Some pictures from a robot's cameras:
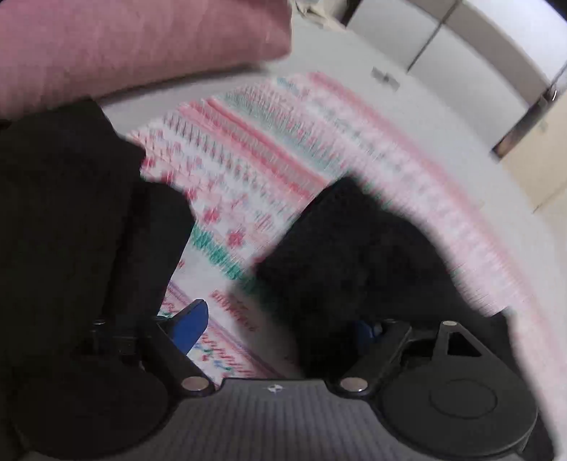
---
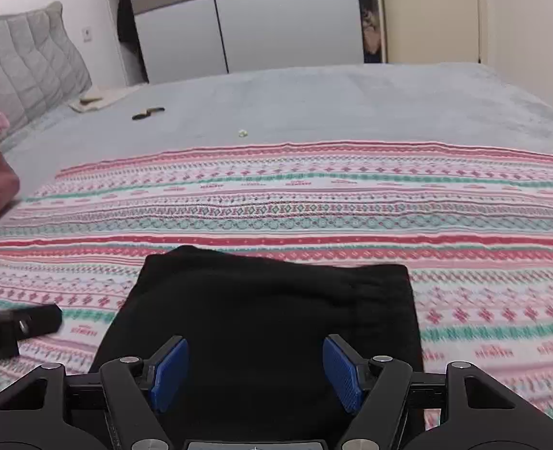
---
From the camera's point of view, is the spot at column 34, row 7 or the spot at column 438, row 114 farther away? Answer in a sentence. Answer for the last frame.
Comparing how far the spot at column 438, row 114 and the spot at column 34, row 7 are from the camera, the farther is the spot at column 34, row 7.
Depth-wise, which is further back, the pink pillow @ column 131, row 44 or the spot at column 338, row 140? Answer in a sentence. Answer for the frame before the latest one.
Of the pink pillow @ column 131, row 44 and the spot at column 338, row 140, the one sitting further away is the spot at column 338, row 140.
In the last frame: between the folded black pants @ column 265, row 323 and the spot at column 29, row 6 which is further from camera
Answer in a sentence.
Between the folded black pants @ column 265, row 323 and the spot at column 29, row 6, the one lying at greater depth is the spot at column 29, row 6.
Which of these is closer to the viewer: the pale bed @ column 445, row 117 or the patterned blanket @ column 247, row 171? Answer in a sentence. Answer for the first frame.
Of the pale bed @ column 445, row 117 and the patterned blanket @ column 247, row 171, the shallower in depth is the patterned blanket.
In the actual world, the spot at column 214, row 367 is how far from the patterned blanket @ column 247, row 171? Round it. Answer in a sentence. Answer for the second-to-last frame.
Going straight from the spot at column 214, row 367 to the patterned blanket @ column 247, row 171 covers 17 centimetres.
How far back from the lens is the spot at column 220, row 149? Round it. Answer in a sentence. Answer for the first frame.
Along the camera's viewing axis, the spot at column 220, row 149 is 24 centimetres out.
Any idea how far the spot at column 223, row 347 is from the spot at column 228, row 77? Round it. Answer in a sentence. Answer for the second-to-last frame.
The estimated distance from the spot at column 228, row 77 to the spot at column 223, row 347 is 34 centimetres.
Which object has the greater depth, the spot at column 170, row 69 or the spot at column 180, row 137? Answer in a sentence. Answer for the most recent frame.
Between the spot at column 170, row 69 and the spot at column 180, row 137, the greater distance from the camera belongs to the spot at column 170, row 69.
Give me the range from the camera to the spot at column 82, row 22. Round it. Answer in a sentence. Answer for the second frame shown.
The camera sees the spot at column 82, row 22 at a depth of 170 centimetres.
